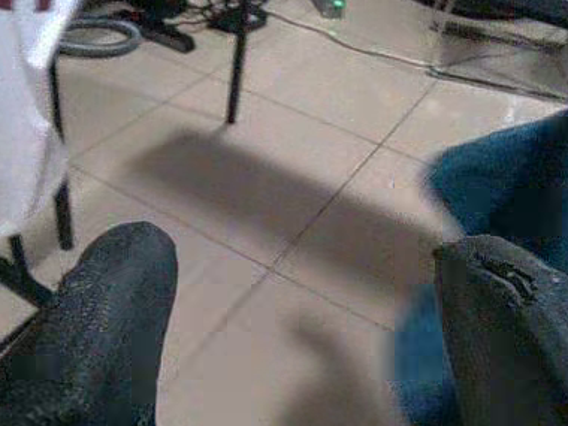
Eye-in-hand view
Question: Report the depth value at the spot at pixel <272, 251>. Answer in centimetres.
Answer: About 115.1 cm

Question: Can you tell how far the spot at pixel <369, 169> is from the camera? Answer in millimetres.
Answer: About 1362 mm

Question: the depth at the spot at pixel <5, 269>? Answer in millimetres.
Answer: About 991 mm

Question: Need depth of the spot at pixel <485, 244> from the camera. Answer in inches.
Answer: About 3.5 in

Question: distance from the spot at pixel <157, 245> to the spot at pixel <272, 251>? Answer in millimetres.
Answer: About 1061 mm

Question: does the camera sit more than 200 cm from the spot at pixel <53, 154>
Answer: No

